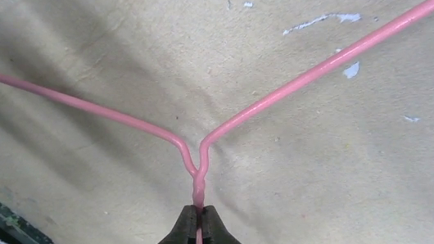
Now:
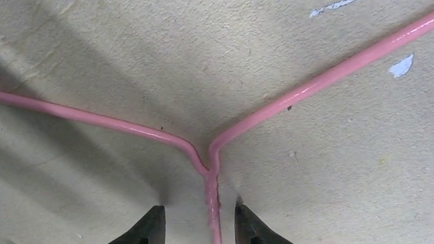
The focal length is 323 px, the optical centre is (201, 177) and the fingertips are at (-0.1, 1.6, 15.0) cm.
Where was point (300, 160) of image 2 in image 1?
[283, 145]
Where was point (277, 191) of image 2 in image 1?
[266, 171]
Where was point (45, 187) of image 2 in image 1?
[81, 169]
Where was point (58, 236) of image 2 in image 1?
[89, 213]
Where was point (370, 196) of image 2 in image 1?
[340, 176]
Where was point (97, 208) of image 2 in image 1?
[122, 187]
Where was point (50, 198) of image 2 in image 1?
[84, 179]
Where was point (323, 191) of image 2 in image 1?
[303, 171]
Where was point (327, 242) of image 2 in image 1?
[310, 219]
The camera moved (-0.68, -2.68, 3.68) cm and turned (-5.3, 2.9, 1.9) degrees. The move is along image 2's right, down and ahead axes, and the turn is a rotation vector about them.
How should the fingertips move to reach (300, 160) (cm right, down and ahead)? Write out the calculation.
In image 1: (283, 145)
Lens distortion: small
With the camera's turn undone = (283, 145) rotated by (5.3, -2.9, -1.9) degrees = (265, 113)
Parallax in y = 113 − 160 = -47 px
Pixels from centre = 113 − 177 = -64 px
Depth = (focal length × move down − pixels from centre × move ahead) ÷ parallax = (323 × (-2.68) − (-64) × 3.68) ÷ (-47) = (-865.64 − (-235.52)) ÷ (-47) = -630.12 ÷ (-47) = 13.4 cm
Right of the camera = (x − centre x) × depth ÷ focal length = (300 − 201) × 13.4 ÷ 323 = 4.1 cm
Down from the camera = (y − centre y) × depth ÷ focal length = (160 − 177) × 13.4 ÷ 323 = -0.7 cm
Offset = (right, down, depth) − fingertips = (4.1, -0.7, 13.4) − (-0.1, 1.6, 15.0) = (4.2, -2.3, -1.6) cm
Is that point where the fingertips would close? no
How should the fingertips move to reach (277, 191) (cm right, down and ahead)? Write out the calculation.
In image 1: (266, 171)
Lens distortion: small
With the camera's turn undone = (266, 171) rotated by (5.3, -2.9, -1.9) degrees = (249, 139)
Parallax in y = 139 − 191 = -52 px
Pixels from centre = 139 − 177 = -38 px
Depth = (focal length × move down − pixels from centre × move ahead) ÷ parallax = (323 × (-2.68) − (-38) × 3.68) ÷ (-52) = (-865.64 − (-139.84)) ÷ (-52) = -725.8 ÷ (-52) = 14.0 cm
Right of the camera = (x − centre x) × depth ÷ focal length = (277 − 201) × 14.0 ÷ 323 = 3.3 cm
Down from the camera = (y − centre y) × depth ÷ focal length = (191 − 177) × 14.0 ÷ 323 = 0.6 cm
Offset = (right, down, depth) − fingertips = (3.3, 0.6, 14.0) − (-0.1, 1.6, 15.0) = (3.4, -1.0, -1.0) cm
Is that point where the fingertips would close? maybe
